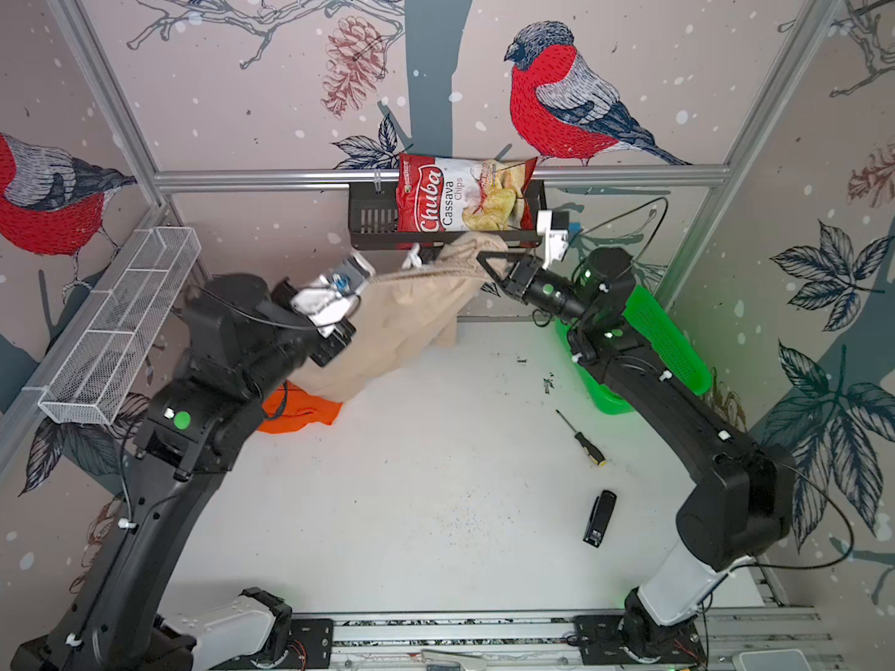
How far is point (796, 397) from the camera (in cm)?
79.9
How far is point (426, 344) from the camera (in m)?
0.993
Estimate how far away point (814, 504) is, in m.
0.770
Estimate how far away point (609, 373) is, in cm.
59.9
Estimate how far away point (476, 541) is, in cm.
86.3
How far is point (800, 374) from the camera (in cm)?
78.9
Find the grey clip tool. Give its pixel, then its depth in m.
(443, 669), 0.706 m
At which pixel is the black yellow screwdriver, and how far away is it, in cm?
(593, 454), 95.9 cm
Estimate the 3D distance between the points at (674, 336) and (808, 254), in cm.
34.1
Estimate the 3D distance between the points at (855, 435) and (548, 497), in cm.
48.9
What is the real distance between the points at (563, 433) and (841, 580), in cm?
49.6
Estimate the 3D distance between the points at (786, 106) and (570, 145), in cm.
37.4
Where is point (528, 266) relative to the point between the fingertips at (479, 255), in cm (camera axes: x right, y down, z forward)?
6.0, 3.3, -7.1
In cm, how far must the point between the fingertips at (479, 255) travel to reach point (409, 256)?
13.1
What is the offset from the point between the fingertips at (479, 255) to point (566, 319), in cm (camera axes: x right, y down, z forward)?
12.0, 10.9, -5.7
